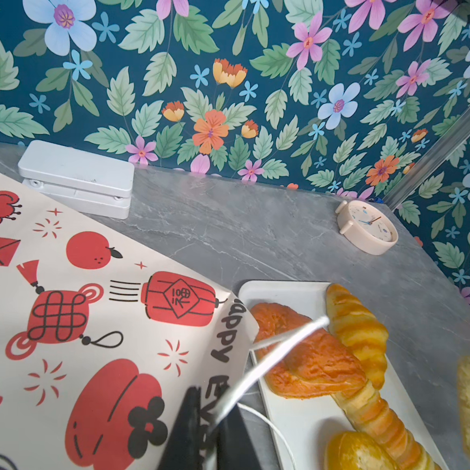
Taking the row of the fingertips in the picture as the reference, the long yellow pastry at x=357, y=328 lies above it.
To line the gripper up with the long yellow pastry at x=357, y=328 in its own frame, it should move 204 millimetres right and 172 millimetres down.
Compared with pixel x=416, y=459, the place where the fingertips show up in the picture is higher.
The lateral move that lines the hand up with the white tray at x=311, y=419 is 119 millimetres right.
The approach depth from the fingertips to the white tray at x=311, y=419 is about 133 millimetres.
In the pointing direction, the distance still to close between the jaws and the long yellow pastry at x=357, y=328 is 220 millimetres.
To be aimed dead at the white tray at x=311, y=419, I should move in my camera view down.
